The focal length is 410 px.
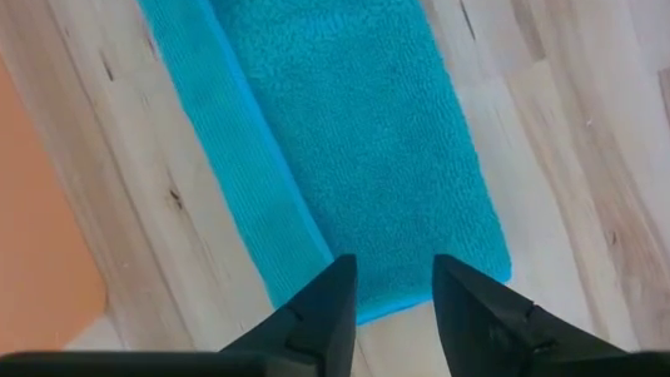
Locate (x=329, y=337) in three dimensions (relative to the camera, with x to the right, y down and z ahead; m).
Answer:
(-0.001, 0.023, 0.062)

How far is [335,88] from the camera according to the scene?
0.669 feet

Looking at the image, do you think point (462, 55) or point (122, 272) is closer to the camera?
point (462, 55)

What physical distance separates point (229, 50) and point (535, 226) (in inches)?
7.03

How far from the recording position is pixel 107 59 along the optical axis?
0.722 ft

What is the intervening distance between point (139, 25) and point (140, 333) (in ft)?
0.546

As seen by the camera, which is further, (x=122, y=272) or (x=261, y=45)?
(x=122, y=272)

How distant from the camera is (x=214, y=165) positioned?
21.5cm

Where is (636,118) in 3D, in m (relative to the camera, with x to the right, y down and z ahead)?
(0.151, -0.035, 0.194)

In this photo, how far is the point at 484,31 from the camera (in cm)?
19.9

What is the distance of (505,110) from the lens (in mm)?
201

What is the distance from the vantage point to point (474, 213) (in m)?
0.202

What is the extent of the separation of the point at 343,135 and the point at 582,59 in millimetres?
125

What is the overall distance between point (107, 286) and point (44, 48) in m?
0.131

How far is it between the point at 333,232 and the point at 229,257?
0.193 ft

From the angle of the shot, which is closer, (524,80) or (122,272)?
(524,80)

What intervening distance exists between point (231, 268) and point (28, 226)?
11.6cm

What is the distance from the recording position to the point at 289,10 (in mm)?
203

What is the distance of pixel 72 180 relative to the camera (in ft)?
0.744

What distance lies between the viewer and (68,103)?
0.734 ft

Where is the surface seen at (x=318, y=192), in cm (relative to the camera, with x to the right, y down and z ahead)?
(-0.8, 0.2, 20.9)
